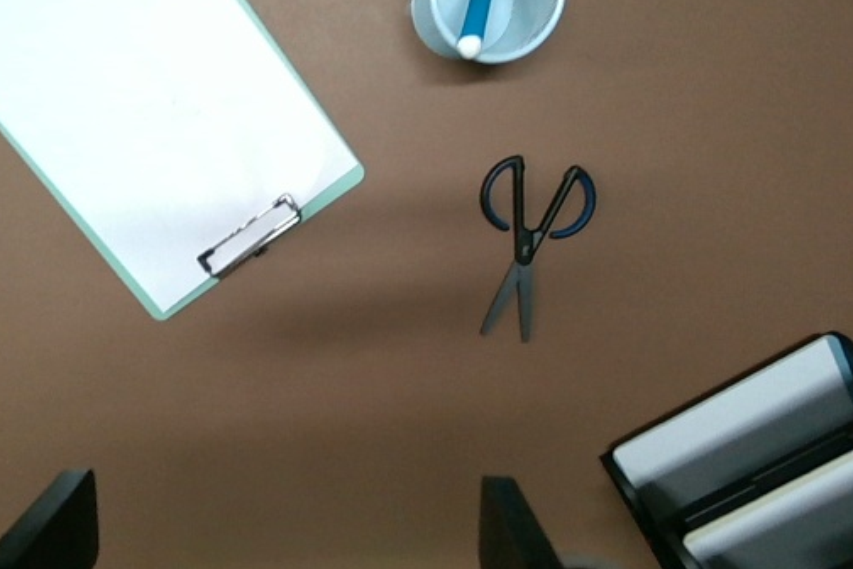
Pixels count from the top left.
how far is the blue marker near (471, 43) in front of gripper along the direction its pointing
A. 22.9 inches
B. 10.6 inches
B. 10.6 inches
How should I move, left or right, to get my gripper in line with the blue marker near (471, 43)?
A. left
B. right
B. right
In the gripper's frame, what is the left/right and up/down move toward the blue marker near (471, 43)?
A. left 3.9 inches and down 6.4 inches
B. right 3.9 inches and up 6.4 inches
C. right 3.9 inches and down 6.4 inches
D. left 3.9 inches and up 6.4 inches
B. right 3.9 inches and up 6.4 inches
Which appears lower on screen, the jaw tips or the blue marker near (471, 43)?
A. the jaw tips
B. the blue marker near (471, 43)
A. the jaw tips
